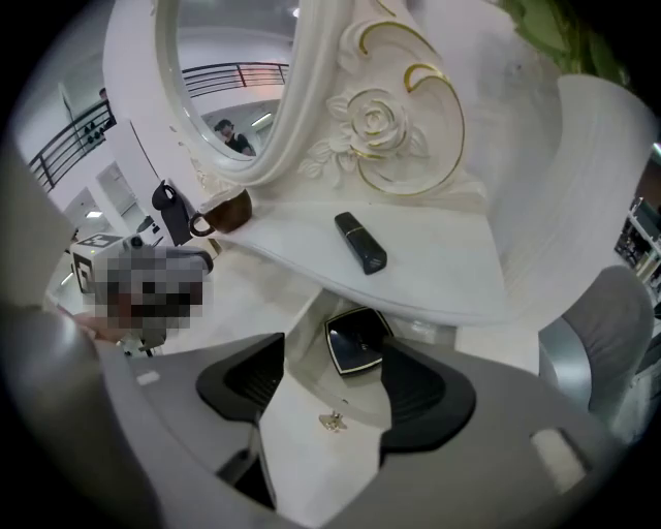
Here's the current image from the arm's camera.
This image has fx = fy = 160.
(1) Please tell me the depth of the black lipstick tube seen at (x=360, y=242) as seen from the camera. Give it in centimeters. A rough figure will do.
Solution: 13
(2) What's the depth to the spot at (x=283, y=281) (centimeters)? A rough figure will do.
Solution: 27
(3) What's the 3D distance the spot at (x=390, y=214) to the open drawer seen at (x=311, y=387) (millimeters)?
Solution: 213
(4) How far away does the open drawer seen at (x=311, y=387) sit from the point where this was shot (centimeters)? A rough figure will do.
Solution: 14
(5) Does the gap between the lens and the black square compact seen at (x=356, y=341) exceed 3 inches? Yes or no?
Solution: yes
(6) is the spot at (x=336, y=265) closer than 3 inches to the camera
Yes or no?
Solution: no
